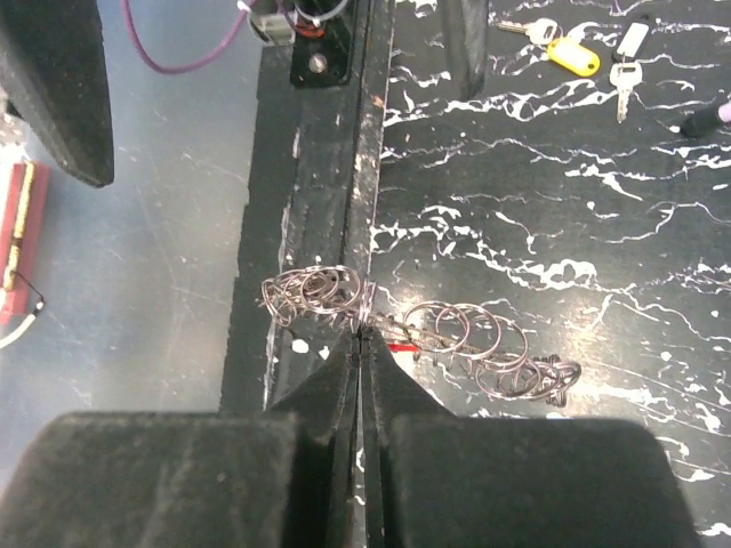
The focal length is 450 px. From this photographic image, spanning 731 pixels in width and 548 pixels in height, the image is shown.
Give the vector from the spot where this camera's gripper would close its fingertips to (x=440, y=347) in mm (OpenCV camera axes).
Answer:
(69, 43, 259)

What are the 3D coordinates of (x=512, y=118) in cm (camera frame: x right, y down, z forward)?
(13.6, -15.0, 41.6)

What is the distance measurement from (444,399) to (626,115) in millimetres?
295

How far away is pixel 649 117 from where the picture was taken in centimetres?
37.9

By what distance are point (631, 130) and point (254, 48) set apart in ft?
1.35

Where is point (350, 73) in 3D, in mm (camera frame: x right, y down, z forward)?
(-17, -219, 476)

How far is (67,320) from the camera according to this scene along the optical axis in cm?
56.1

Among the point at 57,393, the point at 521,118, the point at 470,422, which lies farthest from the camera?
the point at 57,393

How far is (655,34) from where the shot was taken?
1.265ft

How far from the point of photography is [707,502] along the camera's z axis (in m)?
0.33

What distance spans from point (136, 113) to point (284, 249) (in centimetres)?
29.1

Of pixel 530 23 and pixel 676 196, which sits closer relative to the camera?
pixel 676 196

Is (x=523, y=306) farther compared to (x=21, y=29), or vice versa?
(x=523, y=306)

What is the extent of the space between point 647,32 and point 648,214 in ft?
0.53

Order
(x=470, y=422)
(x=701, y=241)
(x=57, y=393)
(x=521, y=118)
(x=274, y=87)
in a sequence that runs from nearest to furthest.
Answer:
(x=470, y=422) < (x=701, y=241) < (x=521, y=118) < (x=274, y=87) < (x=57, y=393)

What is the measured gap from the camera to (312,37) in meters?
0.49

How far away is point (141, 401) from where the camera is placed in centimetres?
51.0

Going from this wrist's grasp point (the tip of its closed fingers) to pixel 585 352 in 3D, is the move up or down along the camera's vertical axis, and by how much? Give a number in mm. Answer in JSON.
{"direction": "down", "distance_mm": 42}

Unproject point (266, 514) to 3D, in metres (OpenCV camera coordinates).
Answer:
(-0.007, 0.016, 0.030)

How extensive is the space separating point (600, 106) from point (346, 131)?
24.1 centimetres

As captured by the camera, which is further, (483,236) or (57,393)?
(57,393)

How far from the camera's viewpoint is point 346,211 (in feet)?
1.51

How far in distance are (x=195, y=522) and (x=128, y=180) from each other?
2.027ft

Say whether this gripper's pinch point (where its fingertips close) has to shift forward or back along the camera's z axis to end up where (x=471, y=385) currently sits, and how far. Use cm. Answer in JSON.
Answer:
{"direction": "forward", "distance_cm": 25.0}

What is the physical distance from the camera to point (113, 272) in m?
0.55

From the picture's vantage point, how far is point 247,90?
51.6 cm

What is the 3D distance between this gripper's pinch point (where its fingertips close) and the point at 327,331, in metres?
0.31
